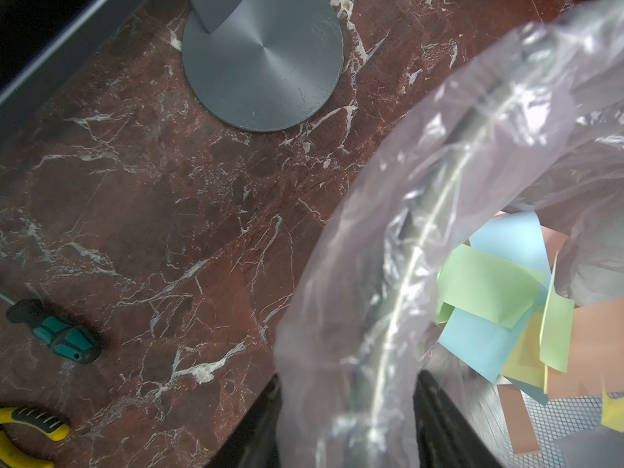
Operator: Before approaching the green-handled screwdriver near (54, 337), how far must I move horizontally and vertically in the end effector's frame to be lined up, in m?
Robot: You'd move 0.316 meters to the left and 0.131 meters down.
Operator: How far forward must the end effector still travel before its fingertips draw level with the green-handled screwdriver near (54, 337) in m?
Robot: Still 0.139 meters.
